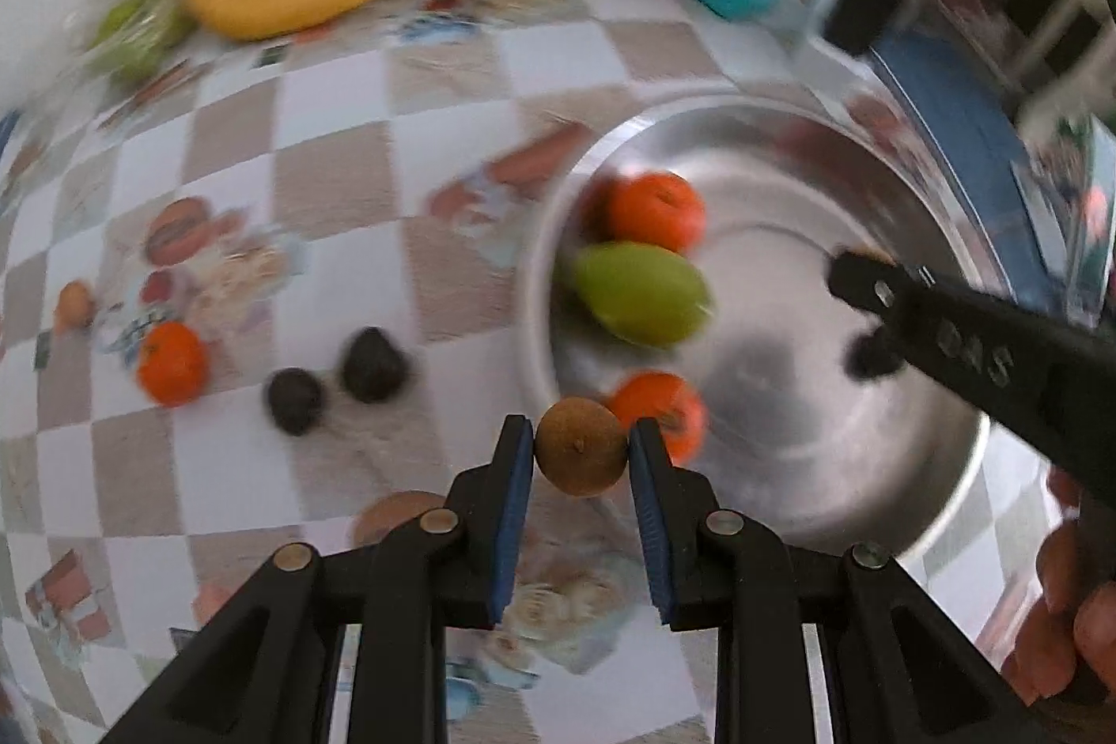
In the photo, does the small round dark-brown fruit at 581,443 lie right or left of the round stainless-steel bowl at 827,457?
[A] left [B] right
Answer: [A] left
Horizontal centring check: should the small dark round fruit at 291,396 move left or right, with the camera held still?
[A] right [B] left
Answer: [A] right
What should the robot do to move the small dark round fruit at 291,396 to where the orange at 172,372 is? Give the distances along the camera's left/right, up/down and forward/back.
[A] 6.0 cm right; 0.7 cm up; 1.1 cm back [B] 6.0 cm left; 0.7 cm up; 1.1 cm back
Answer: [B] 6.0 cm left; 0.7 cm up; 1.1 cm back
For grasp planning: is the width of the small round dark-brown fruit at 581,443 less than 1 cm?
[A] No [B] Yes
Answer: [A] No
